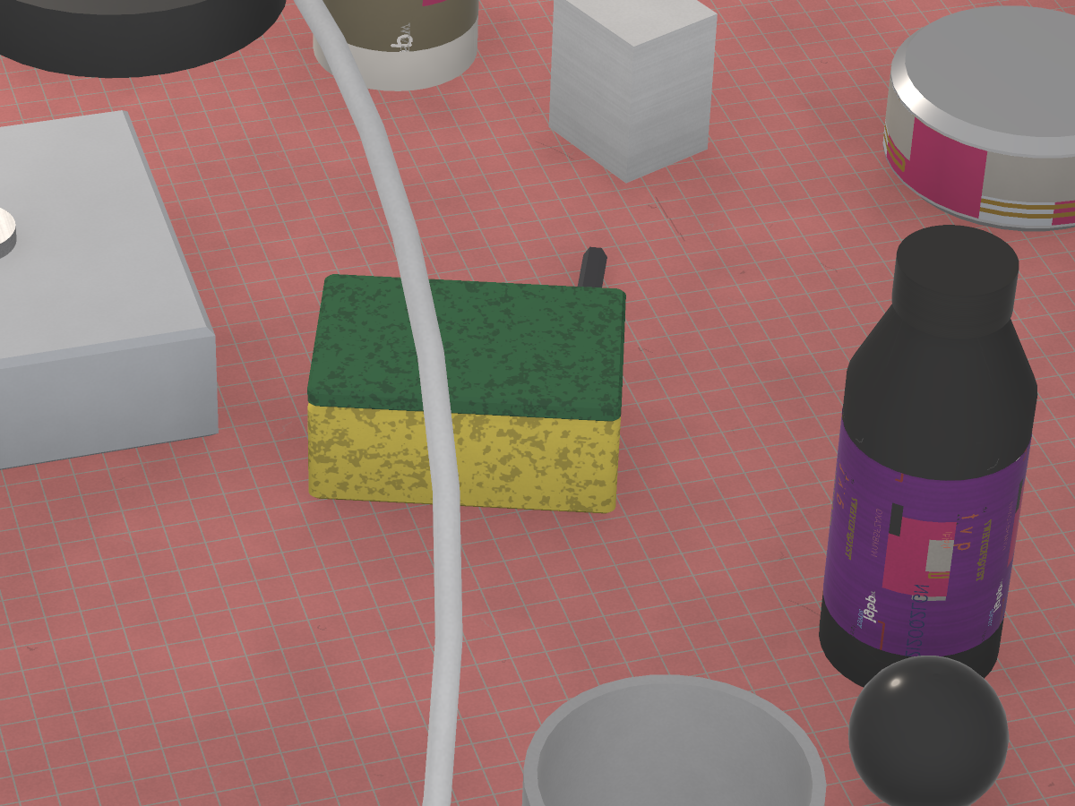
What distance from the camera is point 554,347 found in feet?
3.129

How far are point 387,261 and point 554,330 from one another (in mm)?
106

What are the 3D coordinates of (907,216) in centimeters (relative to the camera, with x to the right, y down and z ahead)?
(11.5, -5.8, 107.9)

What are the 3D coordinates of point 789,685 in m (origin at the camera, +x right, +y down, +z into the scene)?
(0.066, 0.074, 0.906)

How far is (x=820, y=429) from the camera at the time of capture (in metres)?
0.993

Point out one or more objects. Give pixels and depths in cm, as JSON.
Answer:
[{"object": "ball", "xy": [928, 733], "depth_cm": 84.4}, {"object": "block", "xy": [632, 81], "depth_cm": 106.6}]

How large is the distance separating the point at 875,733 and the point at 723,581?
0.328 ft

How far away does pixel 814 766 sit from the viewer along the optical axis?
2.502ft

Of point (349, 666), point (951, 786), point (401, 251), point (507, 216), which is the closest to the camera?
point (401, 251)

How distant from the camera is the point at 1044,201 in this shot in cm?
106.3

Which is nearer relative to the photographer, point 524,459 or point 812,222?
point 524,459

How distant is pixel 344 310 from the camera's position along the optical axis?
965 mm

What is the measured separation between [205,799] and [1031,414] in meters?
0.228

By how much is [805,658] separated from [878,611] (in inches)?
1.33

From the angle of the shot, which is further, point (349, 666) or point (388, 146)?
point (349, 666)

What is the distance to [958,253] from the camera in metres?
0.848

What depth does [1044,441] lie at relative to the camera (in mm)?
991

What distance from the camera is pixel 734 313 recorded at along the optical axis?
40.78 inches
